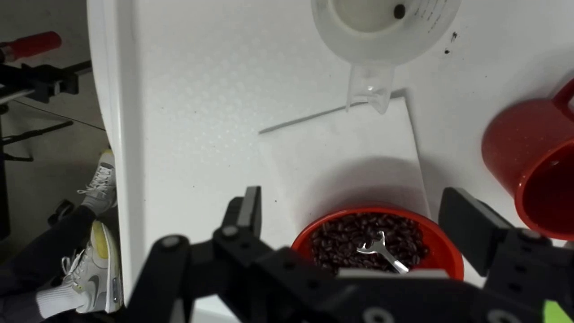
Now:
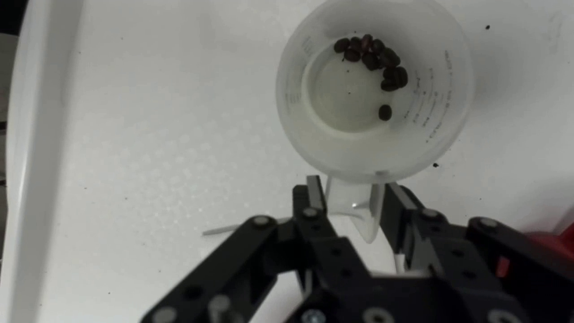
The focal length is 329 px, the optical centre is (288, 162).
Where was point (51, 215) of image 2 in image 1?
[141, 132]
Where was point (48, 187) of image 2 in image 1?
[135, 110]
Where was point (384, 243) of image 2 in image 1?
[405, 123]
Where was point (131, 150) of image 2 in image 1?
[193, 71]
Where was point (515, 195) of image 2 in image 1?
[517, 69]
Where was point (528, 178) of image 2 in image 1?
[528, 52]
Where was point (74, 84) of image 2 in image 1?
[139, 21]
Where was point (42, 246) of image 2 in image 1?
[139, 157]
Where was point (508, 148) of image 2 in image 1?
[512, 27]
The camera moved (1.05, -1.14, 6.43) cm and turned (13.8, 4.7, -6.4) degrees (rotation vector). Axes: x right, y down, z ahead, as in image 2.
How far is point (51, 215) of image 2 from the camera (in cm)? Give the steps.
Match in image 1: (141, 132)
Lens distortion: small
Without the rotation = (141, 132) rotated by (-13.8, -4.7, 6.4) degrees = (107, 193)
Disparity in x = 107 - 51 = 56 px
Pixels from centre = 107 - 288 = -181 px
Depth = (focal length * move right - pixels from centre * move ahead) / disparity = (329 * 1.05 - (-181) * 6.43) / 56 = (345.45 - (-1163.83)) / 56 = 1509.28 / 56 = 27.0 cm
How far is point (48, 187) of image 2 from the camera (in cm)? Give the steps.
Match in image 1: (135, 110)
Lens distortion: small
Without the rotation = (135, 110) rotated by (-13.8, -4.7, 6.4) degrees = (106, 170)
Disparity in x = 106 - 48 = 58 px
Pixels from centre = 106 - 288 = -182 px
Depth = (focal length * move right - pixels from centre * move ahead) / disparity = (329 * 1.05 - (-182) * 6.43) / 58 = (345.45 - (-1170.26)) / 58 = 1515.71 / 58 = 26.1 cm
